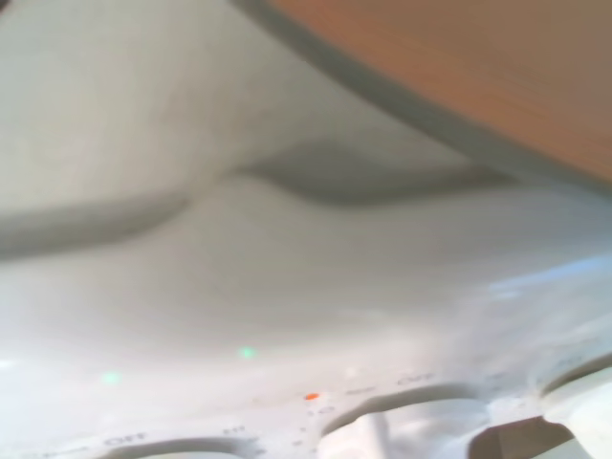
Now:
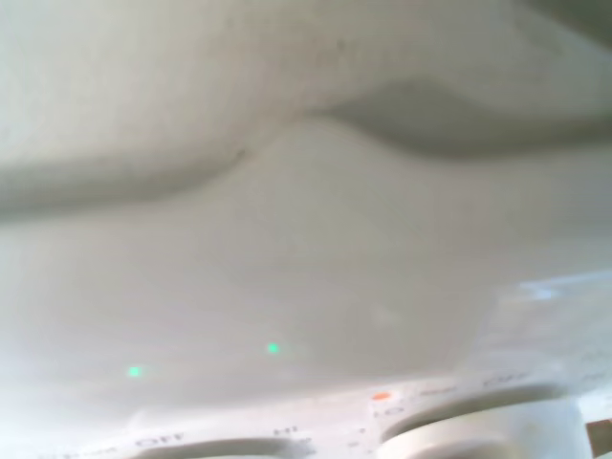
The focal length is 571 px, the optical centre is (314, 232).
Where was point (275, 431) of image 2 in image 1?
[225, 431]
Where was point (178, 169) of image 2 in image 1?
[133, 217]
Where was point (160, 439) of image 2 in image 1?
[125, 438]
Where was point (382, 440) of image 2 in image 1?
[321, 436]
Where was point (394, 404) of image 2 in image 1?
[325, 404]
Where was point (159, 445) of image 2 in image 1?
[125, 444]
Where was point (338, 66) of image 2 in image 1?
[261, 131]
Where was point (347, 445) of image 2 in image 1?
[293, 443]
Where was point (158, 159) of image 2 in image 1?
[117, 209]
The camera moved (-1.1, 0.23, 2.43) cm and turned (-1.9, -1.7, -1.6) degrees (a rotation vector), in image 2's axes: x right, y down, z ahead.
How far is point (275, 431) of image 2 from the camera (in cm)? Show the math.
In image 1: (225, 431)
Lens distortion: small
Without the rotation = (225, 431) rotated by (1.9, 1.7, 1.6) degrees = (238, 407)
Parallax in x = 238 - 275 = -37 px
Pixels from centre = 238 - 314 = -76 px
Depth = (focal length × move right - pixels from centre × move ahead) / parallax = (571 × (-1.1) - (-76) × 2.43) / (-37) = (-628.1 - (-184.68)) / (-37) = -443.42 / (-37) = 12.0 cm
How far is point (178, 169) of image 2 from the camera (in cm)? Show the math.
In image 1: (133, 217)
Lens distortion: small
Without the rotation = (133, 217) rotated by (1.9, 1.7, 1.6) degrees = (152, 193)
Parallax in x = 152 - 178 = -26 px
Pixels from centre = 152 - 314 = -162 px
Depth = (focal length × move right - pixels from centre × move ahead) / parallax = (571 × (-1.1) - (-162) × 2.43) / (-26) = (-628.1 - (-393.66)) / (-26) = -234.44 / (-26) = 9.0 cm
